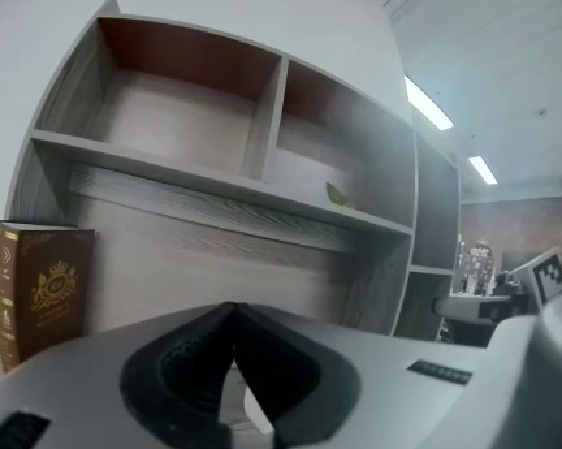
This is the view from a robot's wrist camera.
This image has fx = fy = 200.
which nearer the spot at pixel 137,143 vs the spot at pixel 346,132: The spot at pixel 137,143.
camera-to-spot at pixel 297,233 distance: 38.1 centimetres.
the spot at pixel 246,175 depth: 30.3 centimetres.
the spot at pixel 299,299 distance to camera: 40.7 centimetres.
